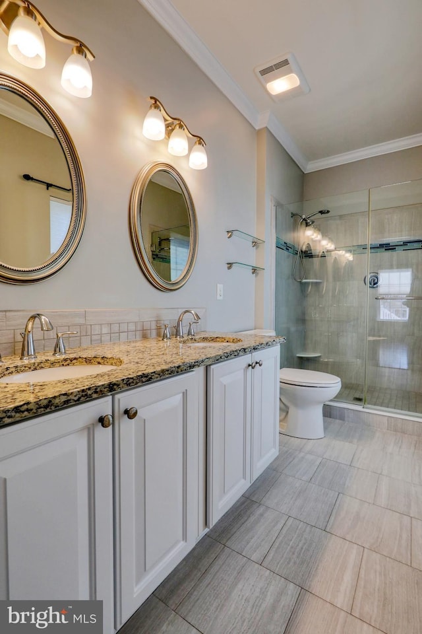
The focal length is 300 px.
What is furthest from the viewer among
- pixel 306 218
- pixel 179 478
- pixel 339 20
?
pixel 306 218

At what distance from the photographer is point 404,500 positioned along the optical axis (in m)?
1.57

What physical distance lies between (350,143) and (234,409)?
3076mm

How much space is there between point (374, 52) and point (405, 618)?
114 inches

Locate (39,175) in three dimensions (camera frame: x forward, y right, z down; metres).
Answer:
(1.11, -0.64, -0.53)

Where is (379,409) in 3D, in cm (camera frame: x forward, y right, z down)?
(257, 146, 80)

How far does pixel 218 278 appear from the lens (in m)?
2.14

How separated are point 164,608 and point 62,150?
67.2 inches

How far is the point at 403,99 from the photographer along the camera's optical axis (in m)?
2.38

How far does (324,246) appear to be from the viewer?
3129 mm

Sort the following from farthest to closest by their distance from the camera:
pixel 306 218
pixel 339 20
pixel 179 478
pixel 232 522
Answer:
pixel 306 218 → pixel 339 20 → pixel 232 522 → pixel 179 478

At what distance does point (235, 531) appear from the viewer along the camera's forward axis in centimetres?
135

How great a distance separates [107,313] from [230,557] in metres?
1.14

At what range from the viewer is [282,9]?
1641 millimetres

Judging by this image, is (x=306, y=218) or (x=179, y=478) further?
(x=306, y=218)

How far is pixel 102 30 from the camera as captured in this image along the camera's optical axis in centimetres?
131

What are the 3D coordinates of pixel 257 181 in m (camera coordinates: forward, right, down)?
(2.60, 0.41, -1.18)

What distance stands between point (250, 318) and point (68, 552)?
6.85ft

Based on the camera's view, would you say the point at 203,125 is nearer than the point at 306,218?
Yes

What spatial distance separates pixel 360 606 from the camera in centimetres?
102

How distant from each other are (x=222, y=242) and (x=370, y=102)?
5.63 feet

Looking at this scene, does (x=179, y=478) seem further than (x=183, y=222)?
No

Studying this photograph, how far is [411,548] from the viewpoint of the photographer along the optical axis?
1257 mm
